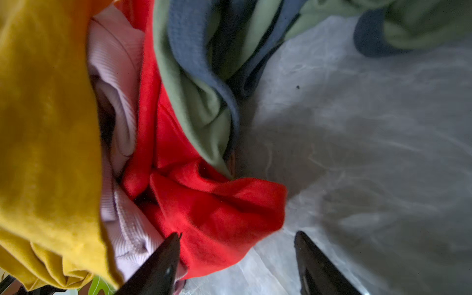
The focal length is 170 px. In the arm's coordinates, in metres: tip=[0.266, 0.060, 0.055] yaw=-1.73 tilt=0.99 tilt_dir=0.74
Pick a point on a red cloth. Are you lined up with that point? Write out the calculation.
Red cloth: at (225, 214)
Where the gripper would land if lowered vertically: (234, 241)
Error right in the picture: about -0.004 m
Error up in the picture: about 0.014 m
Picture right, in the arm's axes = (cos(yaw), sin(yaw)) = (cos(-1.73), sin(-1.73)) = (-0.159, -0.987)
Picture up, in the arm's axes = (-sin(yaw), cos(yaw)) = (0.987, -0.159)
Move = error right * picture right + error up * picture up = -0.004 * (-0.159, -0.987) + 0.014 * (0.987, -0.159) = (0.014, 0.002) m
New position = tip + move = (0.266, 0.060) + (0.014, 0.002) = (0.280, 0.062) m
Length of the move = sqrt(0.014^2 + 0.002^2) = 0.014 m
Lined up (within 0.02 m)? 0.014 < 0.02, so yes
